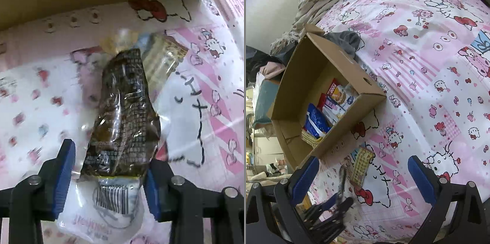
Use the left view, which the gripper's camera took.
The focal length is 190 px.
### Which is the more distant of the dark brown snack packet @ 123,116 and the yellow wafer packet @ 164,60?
The yellow wafer packet sits farther back.

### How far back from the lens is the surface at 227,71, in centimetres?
Close to 18.0 cm.

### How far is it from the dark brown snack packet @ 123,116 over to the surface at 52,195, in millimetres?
Estimated: 64 mm.

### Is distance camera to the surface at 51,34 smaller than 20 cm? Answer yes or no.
Yes.

